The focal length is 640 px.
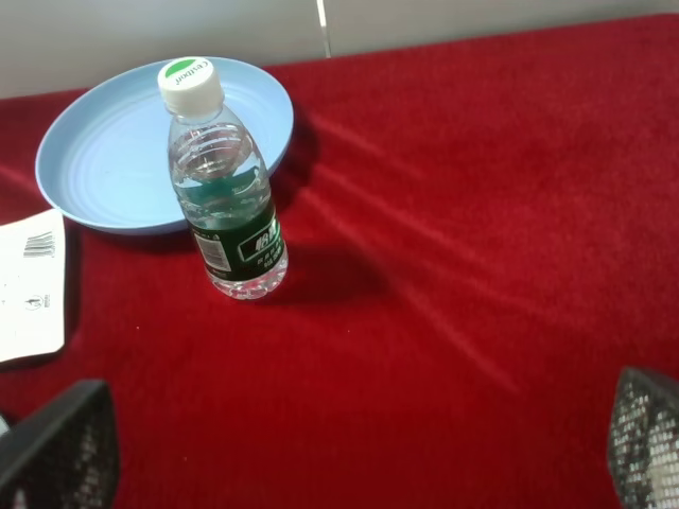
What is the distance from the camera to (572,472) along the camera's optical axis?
0.362 m

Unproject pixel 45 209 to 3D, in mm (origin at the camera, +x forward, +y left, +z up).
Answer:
(549, 250, 39)

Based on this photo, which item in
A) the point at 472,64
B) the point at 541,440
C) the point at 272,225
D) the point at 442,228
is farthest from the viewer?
the point at 472,64

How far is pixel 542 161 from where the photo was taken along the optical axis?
518 mm

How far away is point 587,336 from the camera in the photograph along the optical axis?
41.3 centimetres

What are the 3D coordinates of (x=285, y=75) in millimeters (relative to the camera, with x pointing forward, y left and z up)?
(633, 55, 175)

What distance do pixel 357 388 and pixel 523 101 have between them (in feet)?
1.014

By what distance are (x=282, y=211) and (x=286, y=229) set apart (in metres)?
0.020

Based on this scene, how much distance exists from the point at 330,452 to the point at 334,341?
0.075m

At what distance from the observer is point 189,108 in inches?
13.74

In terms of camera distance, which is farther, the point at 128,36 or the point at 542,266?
the point at 128,36

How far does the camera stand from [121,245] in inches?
20.14

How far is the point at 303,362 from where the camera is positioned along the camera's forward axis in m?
0.426

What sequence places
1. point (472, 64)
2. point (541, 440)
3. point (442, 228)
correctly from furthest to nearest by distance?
point (472, 64)
point (442, 228)
point (541, 440)

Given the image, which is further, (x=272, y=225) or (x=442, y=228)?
(x=442, y=228)

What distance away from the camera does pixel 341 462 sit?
0.380 m

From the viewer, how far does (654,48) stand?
59.6cm

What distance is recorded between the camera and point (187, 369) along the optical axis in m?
0.433

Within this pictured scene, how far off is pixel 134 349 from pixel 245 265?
10.0 centimetres

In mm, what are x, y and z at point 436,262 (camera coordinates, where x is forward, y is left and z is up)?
(465, -68, -5)

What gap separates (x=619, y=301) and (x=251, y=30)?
1.428ft

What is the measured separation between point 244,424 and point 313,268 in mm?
126

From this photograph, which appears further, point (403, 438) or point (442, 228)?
point (442, 228)
